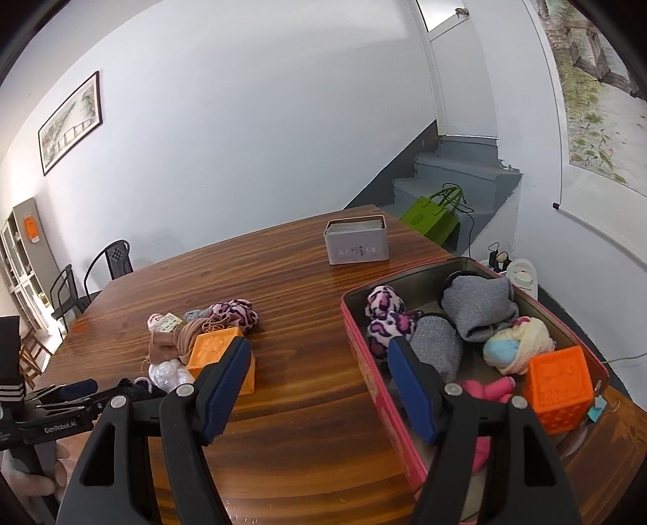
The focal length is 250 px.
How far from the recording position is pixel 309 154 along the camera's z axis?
5.440 feet

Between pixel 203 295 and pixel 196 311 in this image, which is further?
pixel 203 295

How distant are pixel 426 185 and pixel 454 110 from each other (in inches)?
25.77

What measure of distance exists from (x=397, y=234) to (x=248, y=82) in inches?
66.17

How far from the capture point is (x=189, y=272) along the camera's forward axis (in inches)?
22.10

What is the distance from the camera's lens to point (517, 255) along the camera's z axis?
3.479 feet

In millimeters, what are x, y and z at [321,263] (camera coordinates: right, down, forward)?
(6, -22, 459)

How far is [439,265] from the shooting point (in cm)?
27.7

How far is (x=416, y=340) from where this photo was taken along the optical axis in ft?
0.62

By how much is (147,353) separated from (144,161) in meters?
1.96

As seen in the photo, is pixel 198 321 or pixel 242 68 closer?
pixel 198 321

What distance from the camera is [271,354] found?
28.2cm

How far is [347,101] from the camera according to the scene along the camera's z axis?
1.47m

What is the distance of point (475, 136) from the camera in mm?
1196

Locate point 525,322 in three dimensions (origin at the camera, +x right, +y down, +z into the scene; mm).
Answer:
(180, 41, 157)

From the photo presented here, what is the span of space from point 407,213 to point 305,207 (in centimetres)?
86.5

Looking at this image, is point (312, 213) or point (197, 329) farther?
point (312, 213)

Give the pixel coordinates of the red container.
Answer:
(364, 364)
